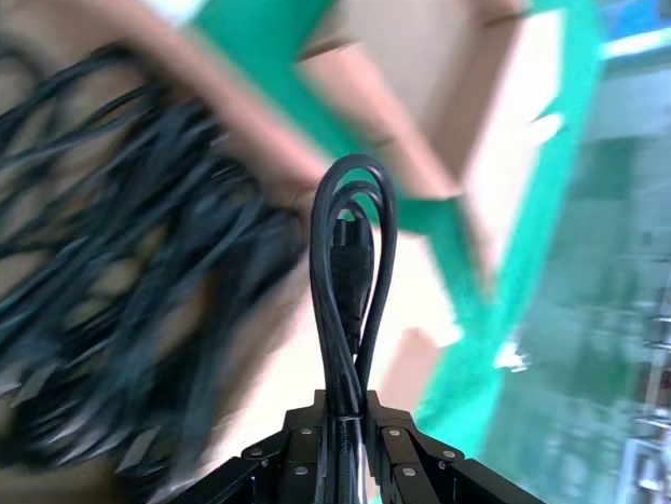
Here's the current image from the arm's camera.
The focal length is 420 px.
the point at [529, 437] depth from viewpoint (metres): 2.50
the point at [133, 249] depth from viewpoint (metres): 0.23
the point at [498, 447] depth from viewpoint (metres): 2.24
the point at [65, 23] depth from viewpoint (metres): 0.22
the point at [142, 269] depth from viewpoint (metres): 0.23
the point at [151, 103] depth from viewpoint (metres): 0.24
